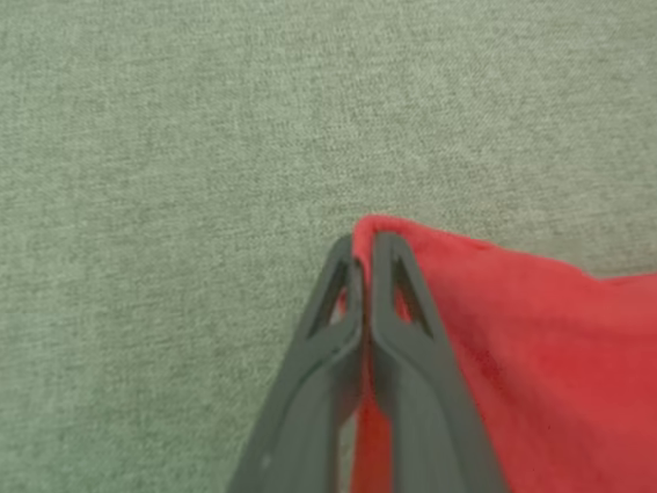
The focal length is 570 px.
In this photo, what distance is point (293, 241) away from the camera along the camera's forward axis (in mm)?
137

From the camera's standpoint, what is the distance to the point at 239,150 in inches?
5.82

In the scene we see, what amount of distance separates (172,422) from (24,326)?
0.131 feet

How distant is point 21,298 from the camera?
12.9 cm

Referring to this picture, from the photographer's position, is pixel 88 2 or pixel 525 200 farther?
pixel 88 2

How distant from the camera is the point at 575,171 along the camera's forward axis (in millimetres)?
150

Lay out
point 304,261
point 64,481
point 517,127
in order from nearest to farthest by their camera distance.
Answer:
1. point 64,481
2. point 304,261
3. point 517,127

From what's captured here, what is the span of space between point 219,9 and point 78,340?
0.106 meters

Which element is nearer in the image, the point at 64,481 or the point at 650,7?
the point at 64,481

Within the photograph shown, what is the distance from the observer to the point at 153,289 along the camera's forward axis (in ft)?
0.428

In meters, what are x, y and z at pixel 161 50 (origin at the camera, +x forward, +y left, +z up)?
(0.164, 0.048, 0.056)

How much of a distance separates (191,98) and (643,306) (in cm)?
12.7

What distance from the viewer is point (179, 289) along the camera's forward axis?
0.131 metres

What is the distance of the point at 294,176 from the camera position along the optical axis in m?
0.145

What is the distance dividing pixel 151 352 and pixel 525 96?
122 millimetres

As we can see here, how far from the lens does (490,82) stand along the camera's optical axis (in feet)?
0.534

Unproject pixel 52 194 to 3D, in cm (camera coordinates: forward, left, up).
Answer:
(14.1, 6.7, 1.3)

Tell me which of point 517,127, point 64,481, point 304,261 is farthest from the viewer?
point 517,127

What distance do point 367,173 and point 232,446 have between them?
73 millimetres

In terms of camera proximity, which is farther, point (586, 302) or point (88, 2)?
point (88, 2)

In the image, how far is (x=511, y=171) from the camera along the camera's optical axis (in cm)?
14.9

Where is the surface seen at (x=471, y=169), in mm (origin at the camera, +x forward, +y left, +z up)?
(149, -38, 20)

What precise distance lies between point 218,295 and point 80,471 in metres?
0.044
